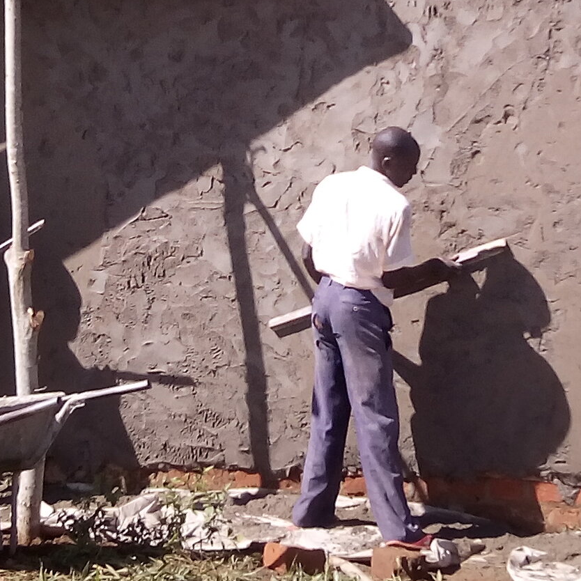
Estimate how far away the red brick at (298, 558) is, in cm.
512.1
